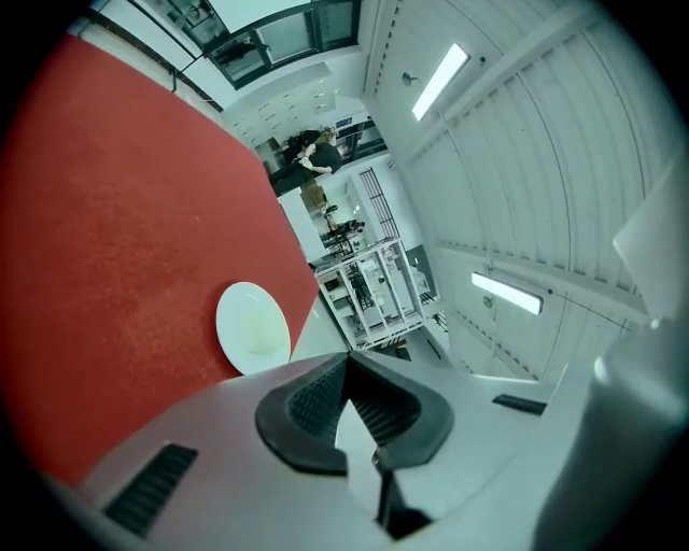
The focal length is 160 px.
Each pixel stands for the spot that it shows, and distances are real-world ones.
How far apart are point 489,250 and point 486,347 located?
1936 mm

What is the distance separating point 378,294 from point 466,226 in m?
1.884

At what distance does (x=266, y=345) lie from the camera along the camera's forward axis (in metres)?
0.210

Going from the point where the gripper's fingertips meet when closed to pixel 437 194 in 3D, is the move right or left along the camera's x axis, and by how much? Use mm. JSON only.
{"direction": "right", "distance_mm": 1570}

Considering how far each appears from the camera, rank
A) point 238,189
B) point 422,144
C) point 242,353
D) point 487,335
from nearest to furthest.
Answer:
point 242,353
point 238,189
point 422,144
point 487,335

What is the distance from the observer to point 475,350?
2840 millimetres

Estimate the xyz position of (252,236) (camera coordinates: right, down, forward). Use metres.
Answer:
(-0.186, -0.077, 0.299)

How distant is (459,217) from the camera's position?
7.121 ft

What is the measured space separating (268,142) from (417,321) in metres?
4.632

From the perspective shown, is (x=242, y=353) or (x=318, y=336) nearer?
(x=242, y=353)

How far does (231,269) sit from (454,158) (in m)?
2.638

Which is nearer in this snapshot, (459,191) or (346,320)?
(459,191)

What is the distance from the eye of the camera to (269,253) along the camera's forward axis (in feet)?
1.134

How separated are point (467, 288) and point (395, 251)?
159.5cm

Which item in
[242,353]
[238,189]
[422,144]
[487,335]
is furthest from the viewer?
[487,335]

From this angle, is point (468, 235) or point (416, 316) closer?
point (468, 235)

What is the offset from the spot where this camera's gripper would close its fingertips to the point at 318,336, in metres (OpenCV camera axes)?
(-0.376, 0.796, 2.023)

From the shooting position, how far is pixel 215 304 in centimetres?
16.2

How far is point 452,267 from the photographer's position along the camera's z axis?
2.887 metres

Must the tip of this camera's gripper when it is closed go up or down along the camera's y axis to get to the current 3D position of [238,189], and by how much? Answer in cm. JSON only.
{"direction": "up", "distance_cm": 23.8}

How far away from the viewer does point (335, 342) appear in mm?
2655

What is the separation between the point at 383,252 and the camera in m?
2.694

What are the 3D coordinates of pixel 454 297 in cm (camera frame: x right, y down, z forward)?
(246.4, 52.3, 324.7)

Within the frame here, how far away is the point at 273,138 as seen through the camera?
2.434 meters

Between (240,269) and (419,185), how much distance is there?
3459 mm

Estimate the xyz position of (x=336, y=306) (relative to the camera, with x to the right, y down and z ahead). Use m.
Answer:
(-0.155, 0.571, 2.880)

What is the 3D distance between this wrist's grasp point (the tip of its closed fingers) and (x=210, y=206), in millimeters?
284
